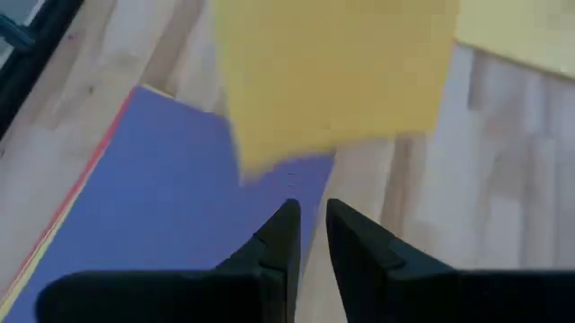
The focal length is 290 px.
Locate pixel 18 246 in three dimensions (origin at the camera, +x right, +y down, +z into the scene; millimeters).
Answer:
(-258, 77, 274)

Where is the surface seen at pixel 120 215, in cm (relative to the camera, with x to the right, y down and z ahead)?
(-17.1, 5.1, 29.2)

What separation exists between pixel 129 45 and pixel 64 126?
0.12 meters

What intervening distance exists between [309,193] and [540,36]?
0.44 metres

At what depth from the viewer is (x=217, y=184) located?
315 mm

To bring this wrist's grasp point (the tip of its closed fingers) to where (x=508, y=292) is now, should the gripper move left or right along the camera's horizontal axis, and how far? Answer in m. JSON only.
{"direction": "right", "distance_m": 0.017}

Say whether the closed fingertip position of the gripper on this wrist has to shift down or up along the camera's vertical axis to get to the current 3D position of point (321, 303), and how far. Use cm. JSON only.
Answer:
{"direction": "down", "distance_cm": 12.5}

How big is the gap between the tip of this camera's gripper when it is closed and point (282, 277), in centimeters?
5.6

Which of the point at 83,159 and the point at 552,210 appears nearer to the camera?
the point at 83,159

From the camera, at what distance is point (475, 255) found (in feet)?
1.12

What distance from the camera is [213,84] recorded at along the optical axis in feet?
1.14

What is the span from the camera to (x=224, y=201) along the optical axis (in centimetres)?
31.2

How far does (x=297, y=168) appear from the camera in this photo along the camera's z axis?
0.34 m

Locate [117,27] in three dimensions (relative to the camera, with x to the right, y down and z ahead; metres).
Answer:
(-0.208, -0.167, 0.347)

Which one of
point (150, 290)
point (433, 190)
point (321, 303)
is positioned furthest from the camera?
point (433, 190)

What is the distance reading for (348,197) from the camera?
13.21 inches

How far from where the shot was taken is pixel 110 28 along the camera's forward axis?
34.6 cm

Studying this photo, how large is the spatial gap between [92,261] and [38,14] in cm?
27.5

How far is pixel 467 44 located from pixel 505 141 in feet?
0.49

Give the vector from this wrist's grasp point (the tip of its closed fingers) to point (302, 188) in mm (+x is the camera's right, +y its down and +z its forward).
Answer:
(4, 8, 220)

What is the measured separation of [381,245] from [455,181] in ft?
1.14

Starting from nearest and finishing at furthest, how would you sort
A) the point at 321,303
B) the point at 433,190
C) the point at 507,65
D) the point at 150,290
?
the point at 150,290, the point at 321,303, the point at 433,190, the point at 507,65

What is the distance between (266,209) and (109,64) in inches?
9.77

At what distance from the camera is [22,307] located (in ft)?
0.85

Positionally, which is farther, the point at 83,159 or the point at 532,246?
the point at 532,246

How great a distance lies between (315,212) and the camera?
12.76 inches

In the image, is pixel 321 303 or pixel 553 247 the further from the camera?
pixel 553 247
